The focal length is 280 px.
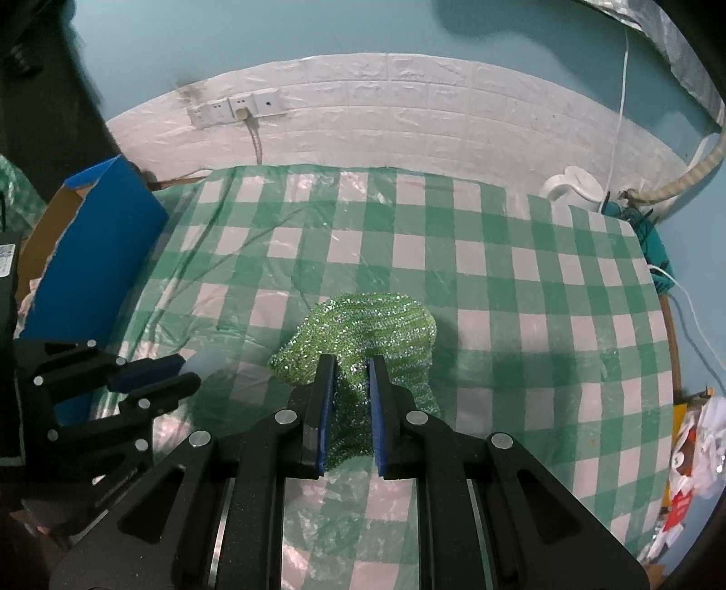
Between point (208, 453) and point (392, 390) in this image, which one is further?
point (392, 390)

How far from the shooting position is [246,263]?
25.5cm

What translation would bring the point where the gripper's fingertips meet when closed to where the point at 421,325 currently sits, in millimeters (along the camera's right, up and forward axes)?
(36, 20, 17)

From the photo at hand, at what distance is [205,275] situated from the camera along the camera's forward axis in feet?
0.813

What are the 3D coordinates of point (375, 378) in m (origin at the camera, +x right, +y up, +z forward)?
(0.009, -0.031, 0.100)

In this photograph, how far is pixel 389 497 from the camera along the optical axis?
0.510ft

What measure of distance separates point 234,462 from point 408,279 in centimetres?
20.4

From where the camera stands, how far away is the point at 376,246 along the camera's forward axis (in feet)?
0.838

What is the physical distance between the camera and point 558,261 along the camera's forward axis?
230 mm

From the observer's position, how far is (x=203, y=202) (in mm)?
284

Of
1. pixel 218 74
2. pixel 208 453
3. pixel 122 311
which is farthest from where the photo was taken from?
pixel 218 74

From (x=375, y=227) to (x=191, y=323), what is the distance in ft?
0.641

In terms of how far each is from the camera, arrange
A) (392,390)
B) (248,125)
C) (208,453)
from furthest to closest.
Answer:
1. (248,125)
2. (392,390)
3. (208,453)

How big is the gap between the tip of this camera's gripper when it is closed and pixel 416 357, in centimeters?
3.3

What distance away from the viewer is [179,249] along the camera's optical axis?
255 millimetres

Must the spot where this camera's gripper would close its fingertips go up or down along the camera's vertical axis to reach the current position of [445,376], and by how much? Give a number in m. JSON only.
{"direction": "down", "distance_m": 0.027}

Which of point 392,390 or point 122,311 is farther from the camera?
point 122,311

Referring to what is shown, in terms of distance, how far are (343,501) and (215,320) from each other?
0.597ft

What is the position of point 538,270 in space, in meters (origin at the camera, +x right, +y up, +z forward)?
(0.183, 0.023, 0.230)

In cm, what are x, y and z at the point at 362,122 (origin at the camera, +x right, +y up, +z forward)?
(2.9, 45.0, 63.9)

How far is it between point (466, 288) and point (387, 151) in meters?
0.614

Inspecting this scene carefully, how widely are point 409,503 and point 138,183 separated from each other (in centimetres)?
39.7

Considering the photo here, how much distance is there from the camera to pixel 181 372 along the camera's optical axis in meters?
0.162

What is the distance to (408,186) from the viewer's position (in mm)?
269

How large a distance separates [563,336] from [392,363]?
0.613ft

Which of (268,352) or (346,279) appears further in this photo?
(346,279)

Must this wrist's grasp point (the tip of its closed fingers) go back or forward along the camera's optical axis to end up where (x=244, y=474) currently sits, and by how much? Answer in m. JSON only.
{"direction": "back", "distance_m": 0.075}
